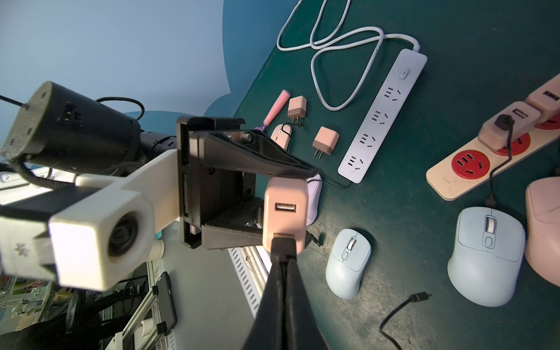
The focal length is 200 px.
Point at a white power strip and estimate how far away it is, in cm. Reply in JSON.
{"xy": [385, 115], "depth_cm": 34.0}
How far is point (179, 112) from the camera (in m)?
0.666
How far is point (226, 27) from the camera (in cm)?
57.5
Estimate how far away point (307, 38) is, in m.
0.548
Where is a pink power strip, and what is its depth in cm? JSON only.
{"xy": [472, 160], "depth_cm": 26.3}
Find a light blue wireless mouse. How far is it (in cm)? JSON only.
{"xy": [488, 254], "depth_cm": 22.9}
